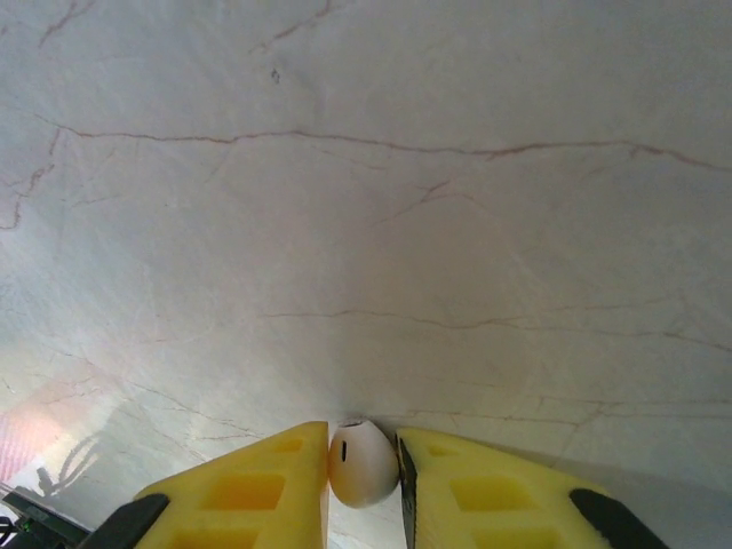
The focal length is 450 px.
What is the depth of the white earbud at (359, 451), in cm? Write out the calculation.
Real size ~ 1.5 cm
Edge pixels: (354, 423), (370, 504)
Size in the image = sqrt((370 - 354)**2 + (504 - 423)**2) = 83 px
Distance from the camera = focal length * real size / size in the image = 450 * 1.5 / 83 = 8.1 cm
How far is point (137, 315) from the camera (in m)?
0.12
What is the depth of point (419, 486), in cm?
6.8
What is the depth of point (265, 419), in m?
0.11
